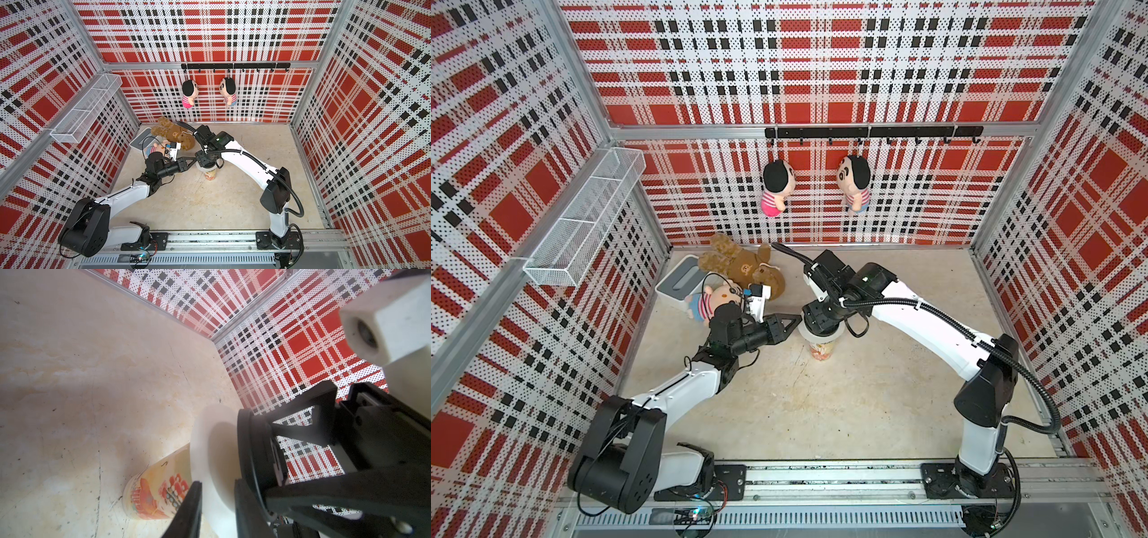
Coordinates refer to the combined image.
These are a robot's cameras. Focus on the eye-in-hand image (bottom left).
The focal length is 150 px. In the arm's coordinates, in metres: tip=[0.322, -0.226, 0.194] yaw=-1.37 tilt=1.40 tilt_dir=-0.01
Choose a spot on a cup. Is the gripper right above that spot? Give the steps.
Cup: at (161, 490)
Where the gripper would land: (96, 530)
Gap right in the picture ≈ 0.011 m
Gap up in the picture ≈ 0.021 m
Picture right, in the arm's axes = (cos(yaw), sin(yaw)) = (cos(-1.37), sin(-1.37)) = (0.199, -0.980)
Picture up, in the arm's axes = (-sin(yaw), cos(yaw)) = (0.980, 0.199)
Move = gap right · picture right + gap up · picture up = 0.011 · (0.199, -0.980) + 0.021 · (0.980, 0.199) = (0.023, -0.007) m
New position = tip + move = (0.322, -0.226) + (0.023, -0.007) = (0.345, -0.233) m
Length of the move = √(0.023² + (-0.007)²) = 0.024 m
Lined up (within 0.02 m)? 0.024 ≥ 0.02, so no
